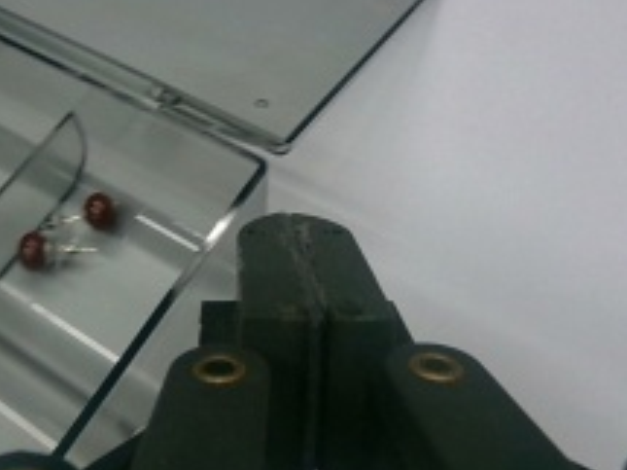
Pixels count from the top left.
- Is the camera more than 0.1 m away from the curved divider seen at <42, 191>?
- yep
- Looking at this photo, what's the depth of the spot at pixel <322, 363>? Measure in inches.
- 3.1 in
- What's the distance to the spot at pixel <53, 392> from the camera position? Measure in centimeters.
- 15.5 cm
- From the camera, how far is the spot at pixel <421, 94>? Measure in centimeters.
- 20.5 cm
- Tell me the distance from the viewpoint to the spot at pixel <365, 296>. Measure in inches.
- 3.2 in
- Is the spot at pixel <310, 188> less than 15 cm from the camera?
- nope
